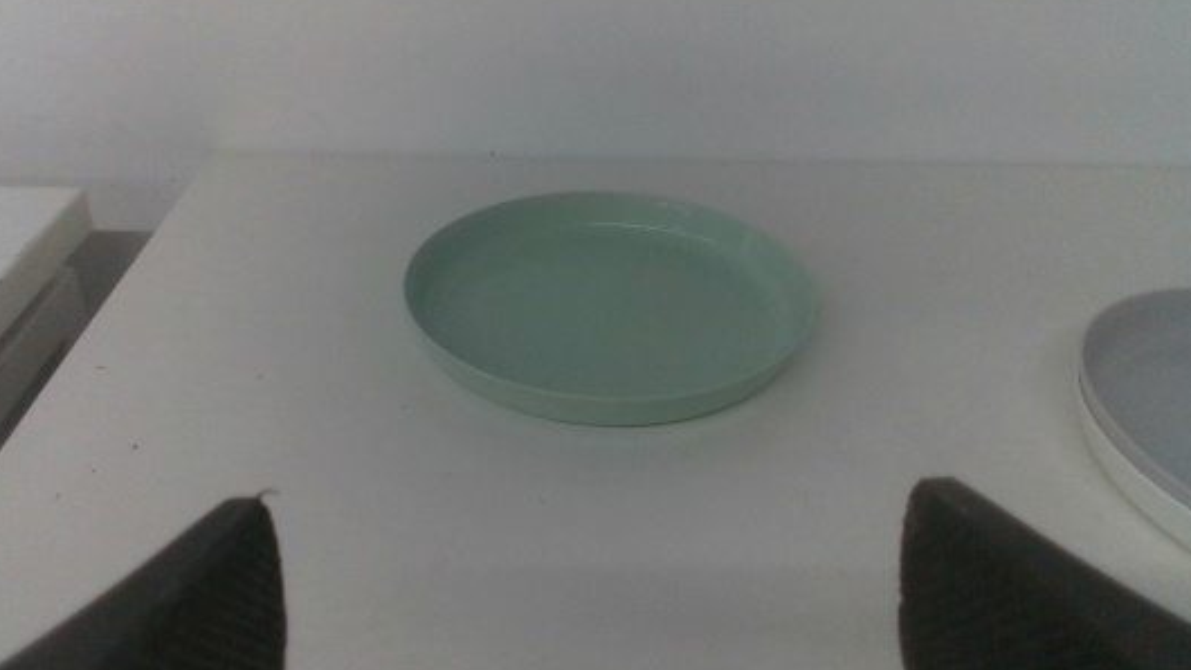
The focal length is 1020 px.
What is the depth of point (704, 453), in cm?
39.2
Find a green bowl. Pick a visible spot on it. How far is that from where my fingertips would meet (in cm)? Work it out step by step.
Where the fingertips would meet: pixel (592, 567), depth ≈ 11.9 cm
Green bowl: pixel (610, 306), depth ≈ 47.7 cm
Forward = object depth − fingertip depth = 47.7 − 11.9 = 35.8 cm
Right of the fingertips ≈ 2.1 cm
Down from the fingertips ≈ -2.9 cm
Straight-line distance = √(forward² + right² + down²) = √(35.8² + 2.1² + (-2.9)²) = 36.0 cm
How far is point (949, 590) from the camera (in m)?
0.106
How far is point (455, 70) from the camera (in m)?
0.609
